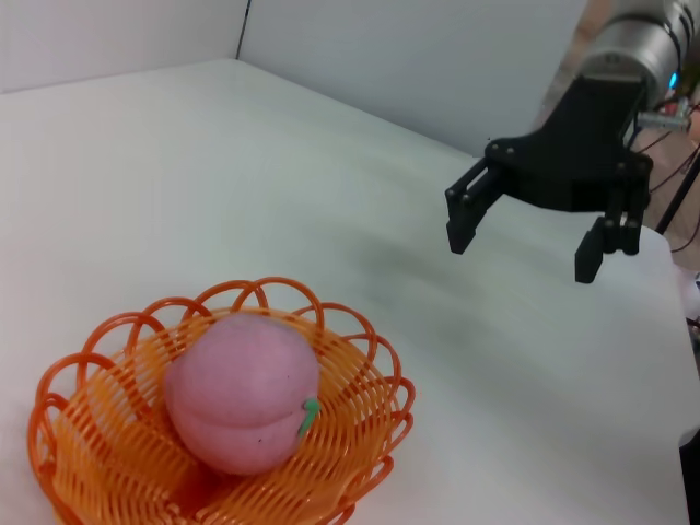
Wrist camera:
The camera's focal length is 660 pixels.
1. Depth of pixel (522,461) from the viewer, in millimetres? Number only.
324
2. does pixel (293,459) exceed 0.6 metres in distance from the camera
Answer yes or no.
No
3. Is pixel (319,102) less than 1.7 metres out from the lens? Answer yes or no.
Yes
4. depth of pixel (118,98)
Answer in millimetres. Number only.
592
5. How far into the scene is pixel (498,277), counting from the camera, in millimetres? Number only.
499
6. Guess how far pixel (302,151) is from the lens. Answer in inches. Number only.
24.2
